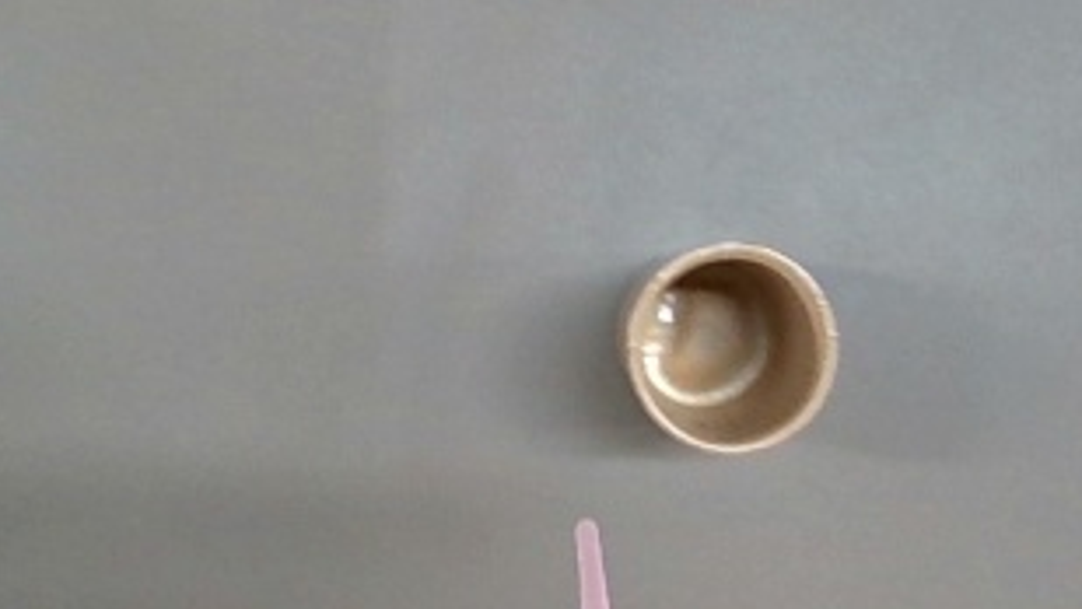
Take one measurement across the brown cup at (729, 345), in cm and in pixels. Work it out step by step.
Actual size ≈ 9.4 cm
Edge pixels: (706, 250), (756, 451)
Apparent size = √((756 - 706)² + (451 - 250)²) = 207 px
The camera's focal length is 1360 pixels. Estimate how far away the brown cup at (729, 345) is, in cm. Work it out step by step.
Distance from the camera = focal length × actual size / apparent size = 1360 × 9.4 / 207 = 61.8 cm
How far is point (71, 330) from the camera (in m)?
0.62
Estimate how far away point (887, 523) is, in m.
0.65
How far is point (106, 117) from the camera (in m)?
0.61
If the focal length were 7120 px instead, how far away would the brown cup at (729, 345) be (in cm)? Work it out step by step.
Distance from the camera = focal length × actual size / apparent size = 7120 × 9.4 / 207 = 323.3 cm
